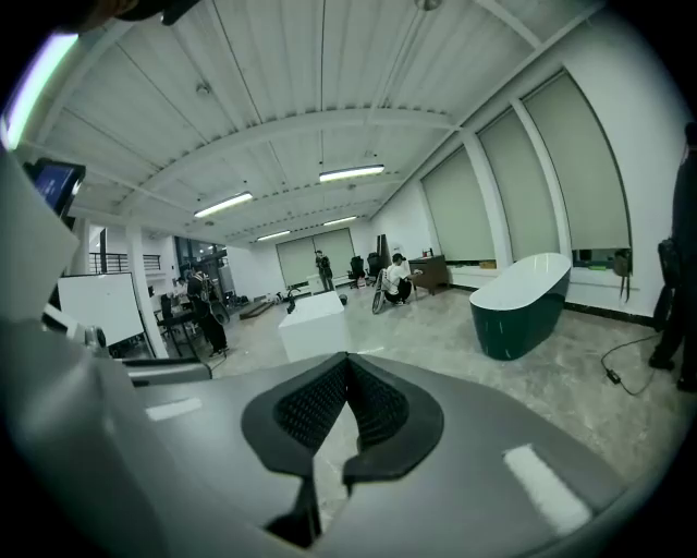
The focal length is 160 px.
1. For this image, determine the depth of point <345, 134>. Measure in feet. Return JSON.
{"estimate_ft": 6.4}
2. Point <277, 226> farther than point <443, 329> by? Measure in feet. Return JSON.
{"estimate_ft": 8.8}
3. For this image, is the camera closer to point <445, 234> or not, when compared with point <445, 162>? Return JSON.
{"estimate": false}
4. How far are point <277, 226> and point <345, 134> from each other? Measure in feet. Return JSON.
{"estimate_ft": 10.7}
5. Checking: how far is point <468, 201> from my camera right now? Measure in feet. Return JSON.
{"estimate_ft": 7.6}
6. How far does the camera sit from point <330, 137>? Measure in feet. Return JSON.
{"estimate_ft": 6.5}
